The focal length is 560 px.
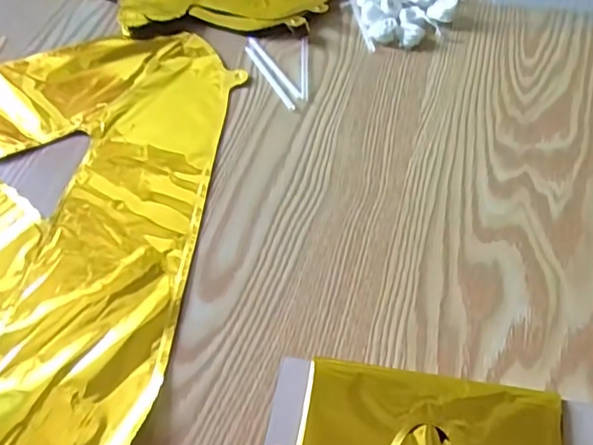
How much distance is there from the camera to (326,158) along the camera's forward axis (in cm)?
41.4

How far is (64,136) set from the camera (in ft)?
1.43

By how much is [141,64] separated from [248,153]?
14.3 centimetres

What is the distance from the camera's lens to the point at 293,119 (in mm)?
437

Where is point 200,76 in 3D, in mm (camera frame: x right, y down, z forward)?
(-80, -121, 466)

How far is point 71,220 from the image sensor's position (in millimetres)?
391

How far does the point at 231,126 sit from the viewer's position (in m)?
0.44

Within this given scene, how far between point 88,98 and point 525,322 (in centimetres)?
36.8

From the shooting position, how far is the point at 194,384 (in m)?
0.32

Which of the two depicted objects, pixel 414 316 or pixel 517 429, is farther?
pixel 414 316

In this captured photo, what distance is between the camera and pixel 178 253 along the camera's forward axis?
373 millimetres

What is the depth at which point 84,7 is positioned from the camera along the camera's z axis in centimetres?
53.3

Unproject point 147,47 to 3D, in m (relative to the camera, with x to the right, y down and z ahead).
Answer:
(-0.130, -0.153, 0.493)

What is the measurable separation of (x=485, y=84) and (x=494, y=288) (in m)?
0.19

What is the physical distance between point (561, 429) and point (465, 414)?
0.166ft

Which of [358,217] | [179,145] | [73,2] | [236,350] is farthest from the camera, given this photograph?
[73,2]

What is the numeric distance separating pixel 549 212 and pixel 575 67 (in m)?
0.16

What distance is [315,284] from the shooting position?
35.4cm

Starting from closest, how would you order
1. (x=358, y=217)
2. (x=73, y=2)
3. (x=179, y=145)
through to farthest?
(x=358, y=217)
(x=179, y=145)
(x=73, y=2)

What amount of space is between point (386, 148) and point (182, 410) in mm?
230

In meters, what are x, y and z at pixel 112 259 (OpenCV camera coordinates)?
(-0.121, 0.024, 0.370)

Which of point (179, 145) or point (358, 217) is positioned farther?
point (179, 145)
